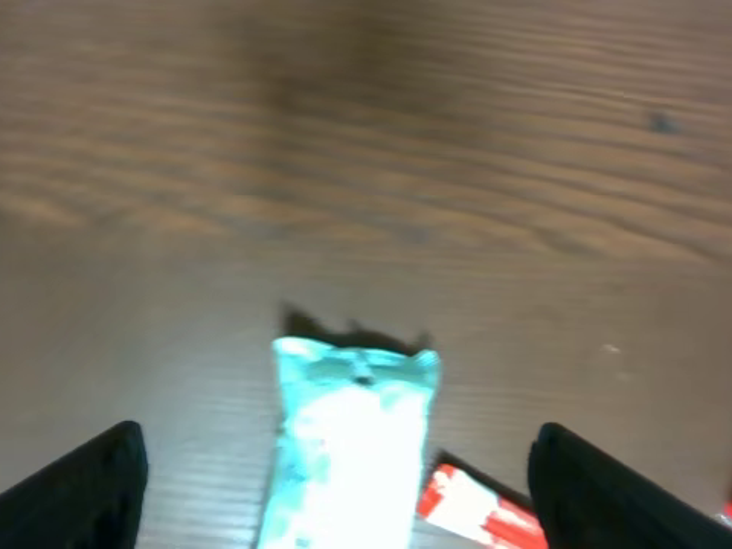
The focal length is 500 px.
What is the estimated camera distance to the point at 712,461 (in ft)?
0.985

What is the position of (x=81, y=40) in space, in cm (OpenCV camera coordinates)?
(-14.8, -12.2, 24.7)

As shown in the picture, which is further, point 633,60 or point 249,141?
point 633,60

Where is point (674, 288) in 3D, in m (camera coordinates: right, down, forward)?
(0.177, 0.008, 0.295)

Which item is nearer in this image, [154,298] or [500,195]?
[154,298]

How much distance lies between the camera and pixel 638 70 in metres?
0.288

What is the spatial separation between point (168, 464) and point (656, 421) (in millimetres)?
276

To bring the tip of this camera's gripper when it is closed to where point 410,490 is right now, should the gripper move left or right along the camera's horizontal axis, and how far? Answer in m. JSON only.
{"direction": "right", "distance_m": 0.030}

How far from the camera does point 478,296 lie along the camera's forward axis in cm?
27.9

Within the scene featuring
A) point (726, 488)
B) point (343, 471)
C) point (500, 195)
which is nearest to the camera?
point (343, 471)

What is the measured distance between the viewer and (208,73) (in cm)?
25.6

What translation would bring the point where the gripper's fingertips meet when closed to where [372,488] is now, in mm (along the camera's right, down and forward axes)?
(10, 75, 156)

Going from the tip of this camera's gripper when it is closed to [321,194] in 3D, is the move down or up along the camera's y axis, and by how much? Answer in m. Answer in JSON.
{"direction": "up", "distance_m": 0.077}

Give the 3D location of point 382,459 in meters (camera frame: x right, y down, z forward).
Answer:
(0.008, 0.093, 0.249)

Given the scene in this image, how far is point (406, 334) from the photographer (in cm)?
27.4

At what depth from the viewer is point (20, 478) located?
0.247 meters

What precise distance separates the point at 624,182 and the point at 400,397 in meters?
0.177

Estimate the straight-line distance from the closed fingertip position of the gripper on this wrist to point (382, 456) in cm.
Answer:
16.5

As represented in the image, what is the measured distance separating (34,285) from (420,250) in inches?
8.07

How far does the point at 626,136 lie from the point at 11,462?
0.380 meters

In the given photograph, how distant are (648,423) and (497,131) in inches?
7.41

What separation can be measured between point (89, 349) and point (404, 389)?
0.543ft

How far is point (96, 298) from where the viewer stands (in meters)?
0.251

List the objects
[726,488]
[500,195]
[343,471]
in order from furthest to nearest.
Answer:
[726,488]
[500,195]
[343,471]

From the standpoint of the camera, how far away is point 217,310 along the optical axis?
25.9 cm

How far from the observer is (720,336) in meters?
0.299
